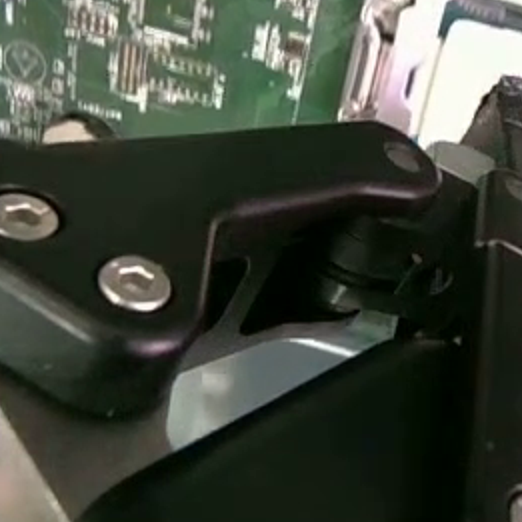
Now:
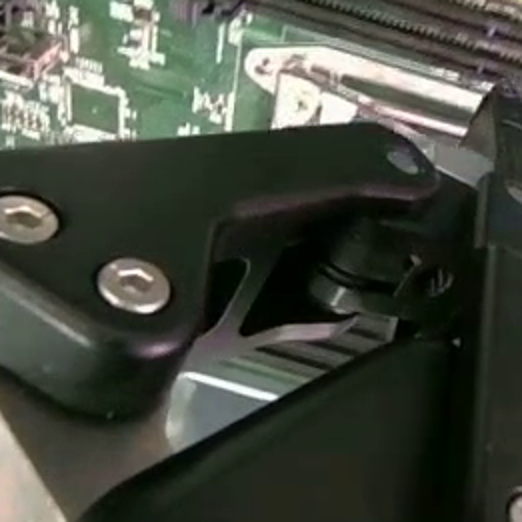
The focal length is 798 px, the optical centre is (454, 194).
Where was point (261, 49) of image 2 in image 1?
out of view
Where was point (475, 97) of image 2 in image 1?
out of view
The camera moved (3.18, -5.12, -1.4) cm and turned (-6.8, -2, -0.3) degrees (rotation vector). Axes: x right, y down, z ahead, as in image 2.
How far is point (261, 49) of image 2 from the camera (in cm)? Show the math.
In image 1: out of view, so can't triangulate
Depth by eye ≈ 20.2 cm
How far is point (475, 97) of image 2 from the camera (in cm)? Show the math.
In image 1: out of view, so can't triangulate
Depth by eye ≈ 20.0 cm
